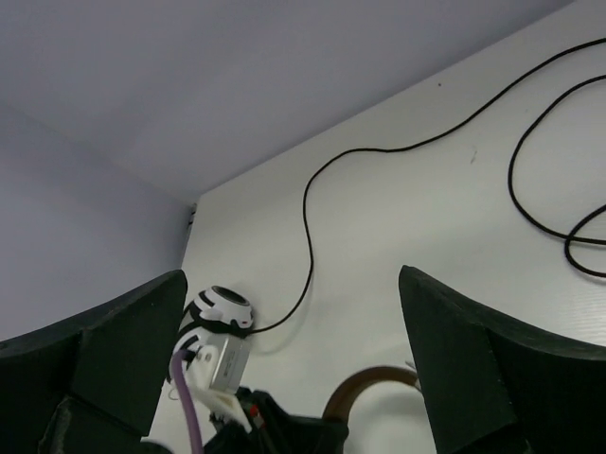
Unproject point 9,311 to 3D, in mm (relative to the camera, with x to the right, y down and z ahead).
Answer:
(-513, 143, 643)

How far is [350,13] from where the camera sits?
0.52 metres

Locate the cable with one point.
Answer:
[305, 203]

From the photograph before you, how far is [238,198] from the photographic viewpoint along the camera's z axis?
31.72 inches

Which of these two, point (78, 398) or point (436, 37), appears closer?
point (78, 398)

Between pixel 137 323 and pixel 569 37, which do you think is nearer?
pixel 137 323

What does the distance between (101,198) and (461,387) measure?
88.6 centimetres

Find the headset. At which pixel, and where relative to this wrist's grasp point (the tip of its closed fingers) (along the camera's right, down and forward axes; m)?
(221,308), offset (-0.116, 0.095, 0.391)

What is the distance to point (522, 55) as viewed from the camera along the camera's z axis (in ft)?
1.61

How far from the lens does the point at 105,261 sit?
79.0 cm

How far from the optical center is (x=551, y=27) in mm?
479

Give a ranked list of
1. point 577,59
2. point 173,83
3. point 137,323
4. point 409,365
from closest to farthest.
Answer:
point 137,323 → point 409,365 → point 577,59 → point 173,83

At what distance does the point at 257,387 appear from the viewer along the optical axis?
21.05 inches

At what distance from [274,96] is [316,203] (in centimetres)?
20.8

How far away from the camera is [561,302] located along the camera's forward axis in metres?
0.34

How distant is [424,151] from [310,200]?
20.7cm

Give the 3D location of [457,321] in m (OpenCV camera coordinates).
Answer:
(0.039, 0.023, 0.094)

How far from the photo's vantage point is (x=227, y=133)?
749 millimetres

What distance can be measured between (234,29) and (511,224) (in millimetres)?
469
